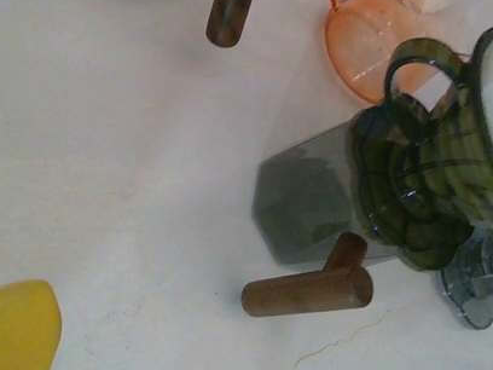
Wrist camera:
* **the dark green dripper at (427, 178) horizontal side vs hand:** right
* **the wooden handle at (306, 292) offset left or right:** 0.4 inches to the right
